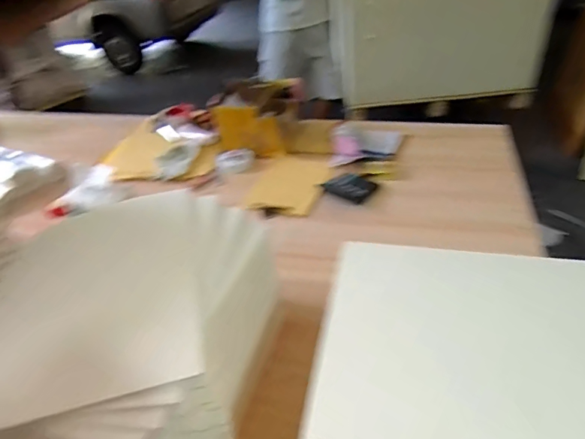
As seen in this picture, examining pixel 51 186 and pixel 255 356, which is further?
pixel 51 186

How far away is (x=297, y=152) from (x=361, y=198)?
1.091 feet

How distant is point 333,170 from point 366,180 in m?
0.109

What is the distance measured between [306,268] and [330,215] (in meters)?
0.206

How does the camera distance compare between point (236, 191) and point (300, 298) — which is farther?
point (236, 191)

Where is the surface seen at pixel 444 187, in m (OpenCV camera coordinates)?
(0.401, -0.084, 1.158)

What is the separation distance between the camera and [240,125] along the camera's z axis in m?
1.414

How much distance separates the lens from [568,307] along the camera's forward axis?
0.502 m

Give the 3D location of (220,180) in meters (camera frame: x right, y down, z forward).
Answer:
(-0.206, -0.111, 1.259)

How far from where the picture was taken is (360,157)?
51.12 inches

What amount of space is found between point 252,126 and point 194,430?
3.529 ft

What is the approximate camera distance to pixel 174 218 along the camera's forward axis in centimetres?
69.0

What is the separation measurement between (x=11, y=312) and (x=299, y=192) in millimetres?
754

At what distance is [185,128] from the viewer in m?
1.538

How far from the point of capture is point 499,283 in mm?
533

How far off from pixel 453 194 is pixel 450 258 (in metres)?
0.627

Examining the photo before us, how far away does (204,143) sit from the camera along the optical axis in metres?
1.383

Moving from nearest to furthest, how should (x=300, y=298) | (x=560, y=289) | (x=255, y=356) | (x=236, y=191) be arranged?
1. (x=560, y=289)
2. (x=255, y=356)
3. (x=300, y=298)
4. (x=236, y=191)

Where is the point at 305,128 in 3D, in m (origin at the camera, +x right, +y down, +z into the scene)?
(0.042, -0.295, 1.437)

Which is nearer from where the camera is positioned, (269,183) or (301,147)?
(269,183)

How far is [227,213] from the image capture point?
2.332 feet

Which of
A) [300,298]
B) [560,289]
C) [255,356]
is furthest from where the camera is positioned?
[300,298]

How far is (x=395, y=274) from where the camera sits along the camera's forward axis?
0.549 m
